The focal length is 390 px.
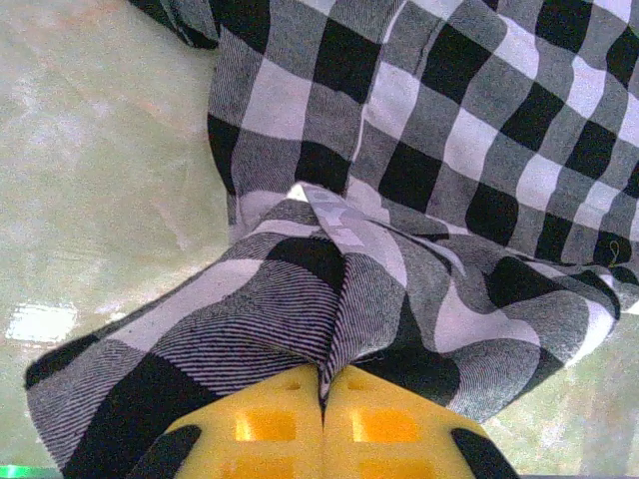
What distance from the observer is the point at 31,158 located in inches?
7.71

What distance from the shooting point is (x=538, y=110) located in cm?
28.7

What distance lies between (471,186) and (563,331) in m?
0.149

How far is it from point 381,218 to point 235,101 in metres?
0.115

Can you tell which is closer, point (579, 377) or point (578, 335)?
point (578, 335)

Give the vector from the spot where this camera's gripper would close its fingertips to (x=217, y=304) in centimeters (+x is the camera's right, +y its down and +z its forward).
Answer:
(-2.8, -1.2, 0.9)

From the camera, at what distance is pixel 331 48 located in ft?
0.766

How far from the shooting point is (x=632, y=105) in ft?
1.083

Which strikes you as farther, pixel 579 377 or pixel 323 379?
pixel 579 377

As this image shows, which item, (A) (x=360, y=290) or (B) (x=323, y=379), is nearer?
(B) (x=323, y=379)

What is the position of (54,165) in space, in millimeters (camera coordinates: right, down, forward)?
(-136, -38, 200)

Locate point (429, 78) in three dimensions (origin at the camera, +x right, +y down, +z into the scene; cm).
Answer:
(7.3, -10.7, 25.8)

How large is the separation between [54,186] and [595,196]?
0.395 m

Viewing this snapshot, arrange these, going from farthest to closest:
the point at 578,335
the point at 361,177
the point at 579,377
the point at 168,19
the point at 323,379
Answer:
the point at 579,377 → the point at 361,177 → the point at 168,19 → the point at 578,335 → the point at 323,379

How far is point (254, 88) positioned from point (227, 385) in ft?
0.570

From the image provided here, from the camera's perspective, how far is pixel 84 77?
197 millimetres

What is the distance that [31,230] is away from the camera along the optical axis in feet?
0.662

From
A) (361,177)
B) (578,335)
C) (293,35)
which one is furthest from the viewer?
(361,177)

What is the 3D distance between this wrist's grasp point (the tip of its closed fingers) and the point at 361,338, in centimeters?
1.1

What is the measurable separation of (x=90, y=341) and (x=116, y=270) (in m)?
0.123

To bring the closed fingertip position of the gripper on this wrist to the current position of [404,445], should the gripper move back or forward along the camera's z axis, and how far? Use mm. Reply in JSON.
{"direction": "back", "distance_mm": 37}

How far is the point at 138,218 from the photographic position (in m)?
0.219

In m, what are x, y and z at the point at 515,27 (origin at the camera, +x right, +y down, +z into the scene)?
(0.138, -0.149, 0.274)

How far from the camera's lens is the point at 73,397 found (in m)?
0.093

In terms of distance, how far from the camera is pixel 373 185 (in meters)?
0.261

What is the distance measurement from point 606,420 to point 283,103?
1.568ft

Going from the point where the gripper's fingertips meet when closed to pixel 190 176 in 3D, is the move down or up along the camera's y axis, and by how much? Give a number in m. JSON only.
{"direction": "up", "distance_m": 0.066}
